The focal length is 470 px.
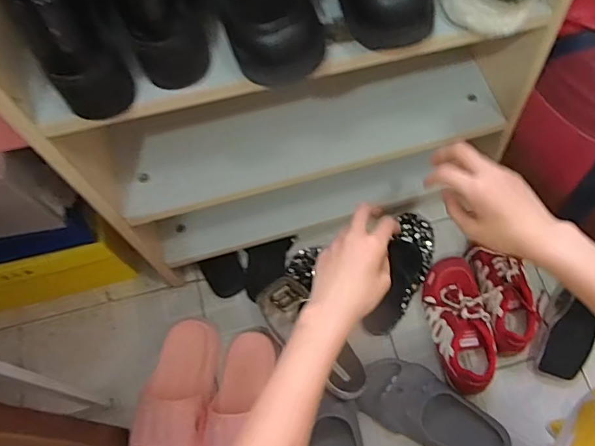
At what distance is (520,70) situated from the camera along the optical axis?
0.64 meters

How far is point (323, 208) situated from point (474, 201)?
496 millimetres

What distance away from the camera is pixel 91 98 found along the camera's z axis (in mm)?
501

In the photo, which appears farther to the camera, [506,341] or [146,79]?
[506,341]

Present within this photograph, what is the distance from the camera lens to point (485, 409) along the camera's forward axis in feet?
2.32

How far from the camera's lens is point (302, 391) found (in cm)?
37.7

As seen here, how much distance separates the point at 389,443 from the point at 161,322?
0.45 meters

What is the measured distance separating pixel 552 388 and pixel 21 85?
811mm

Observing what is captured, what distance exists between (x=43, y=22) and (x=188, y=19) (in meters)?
0.11

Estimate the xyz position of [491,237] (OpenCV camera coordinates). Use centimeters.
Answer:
(18.2, 1.4, 41.8)

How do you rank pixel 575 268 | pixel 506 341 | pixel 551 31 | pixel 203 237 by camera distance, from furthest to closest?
pixel 203 237, pixel 506 341, pixel 551 31, pixel 575 268

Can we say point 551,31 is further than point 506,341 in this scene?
No

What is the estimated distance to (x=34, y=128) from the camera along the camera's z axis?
530mm

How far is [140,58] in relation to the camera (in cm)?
52.4

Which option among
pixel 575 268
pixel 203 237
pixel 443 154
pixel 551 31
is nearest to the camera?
pixel 575 268

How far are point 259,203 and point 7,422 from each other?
1.607 ft

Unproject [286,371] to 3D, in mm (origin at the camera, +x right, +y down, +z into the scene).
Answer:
(-8, 126, 390)

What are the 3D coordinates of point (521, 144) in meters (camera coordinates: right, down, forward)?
(0.353, -0.123, 0.716)

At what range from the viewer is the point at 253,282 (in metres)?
0.87

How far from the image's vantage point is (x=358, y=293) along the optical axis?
42.7 cm

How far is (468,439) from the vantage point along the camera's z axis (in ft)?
2.16

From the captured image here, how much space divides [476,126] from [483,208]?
0.37m

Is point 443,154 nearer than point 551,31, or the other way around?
point 443,154
